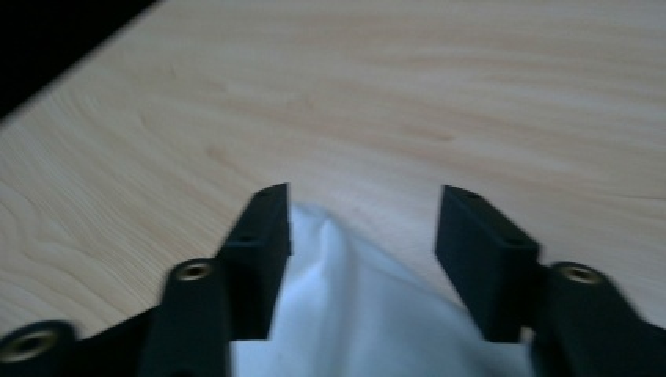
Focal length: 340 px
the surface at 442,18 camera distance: 24.3 cm
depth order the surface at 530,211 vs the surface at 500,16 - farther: the surface at 500,16
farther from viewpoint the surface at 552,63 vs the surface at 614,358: the surface at 552,63
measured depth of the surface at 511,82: 18.9 cm
